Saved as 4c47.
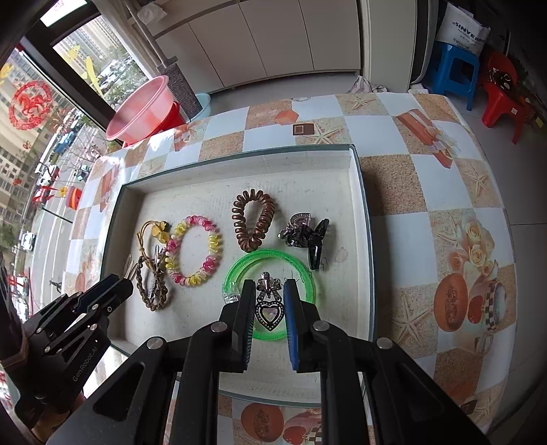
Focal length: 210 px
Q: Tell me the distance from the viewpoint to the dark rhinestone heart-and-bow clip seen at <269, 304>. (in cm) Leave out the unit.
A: 12.6
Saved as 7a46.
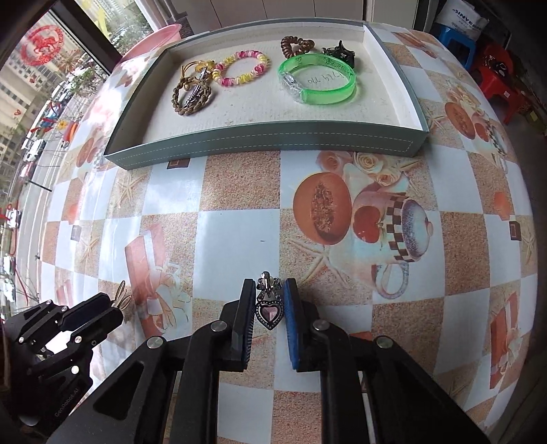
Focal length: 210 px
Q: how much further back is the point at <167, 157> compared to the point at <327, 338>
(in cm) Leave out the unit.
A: 10.0
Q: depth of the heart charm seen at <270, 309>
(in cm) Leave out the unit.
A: 12.1
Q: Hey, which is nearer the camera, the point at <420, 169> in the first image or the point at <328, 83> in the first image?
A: point at <420, 169> in the first image
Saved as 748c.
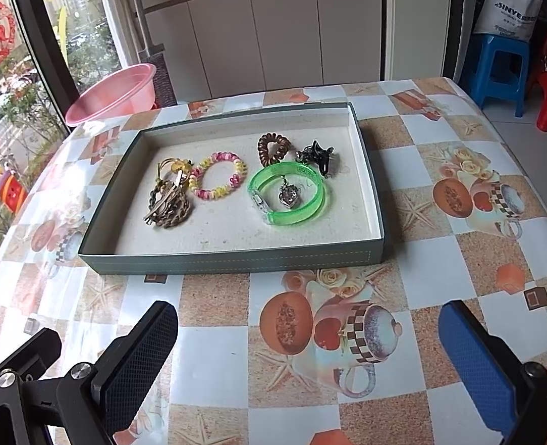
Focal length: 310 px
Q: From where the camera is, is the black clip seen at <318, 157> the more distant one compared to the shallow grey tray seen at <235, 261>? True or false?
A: true
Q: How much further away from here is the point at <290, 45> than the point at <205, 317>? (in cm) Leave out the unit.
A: 103.5
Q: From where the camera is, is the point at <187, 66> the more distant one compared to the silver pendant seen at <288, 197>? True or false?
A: true
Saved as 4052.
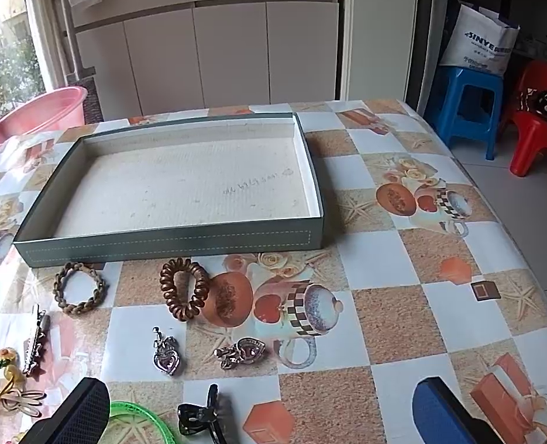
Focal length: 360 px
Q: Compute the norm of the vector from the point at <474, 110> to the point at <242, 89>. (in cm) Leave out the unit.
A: 111.6
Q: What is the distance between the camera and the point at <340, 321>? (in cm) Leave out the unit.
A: 25.4
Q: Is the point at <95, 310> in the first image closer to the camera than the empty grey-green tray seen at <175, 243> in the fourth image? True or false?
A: true
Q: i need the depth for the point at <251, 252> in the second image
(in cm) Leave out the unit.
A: 14.5
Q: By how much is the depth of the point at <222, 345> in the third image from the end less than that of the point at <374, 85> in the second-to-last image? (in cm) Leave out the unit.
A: 38.4
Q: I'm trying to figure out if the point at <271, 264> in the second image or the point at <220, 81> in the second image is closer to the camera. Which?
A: point at <271, 264> in the second image
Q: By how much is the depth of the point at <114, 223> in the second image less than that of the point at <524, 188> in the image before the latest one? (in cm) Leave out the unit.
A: 8.6
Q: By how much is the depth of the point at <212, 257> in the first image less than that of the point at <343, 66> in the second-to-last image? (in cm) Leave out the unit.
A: 115.3
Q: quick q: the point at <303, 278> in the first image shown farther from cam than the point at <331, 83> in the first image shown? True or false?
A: false
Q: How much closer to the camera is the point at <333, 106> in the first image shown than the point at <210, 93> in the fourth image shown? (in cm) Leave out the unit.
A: 128.0
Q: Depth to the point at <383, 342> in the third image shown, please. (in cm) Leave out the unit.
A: 20.9
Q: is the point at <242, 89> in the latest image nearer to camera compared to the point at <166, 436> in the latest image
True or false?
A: false
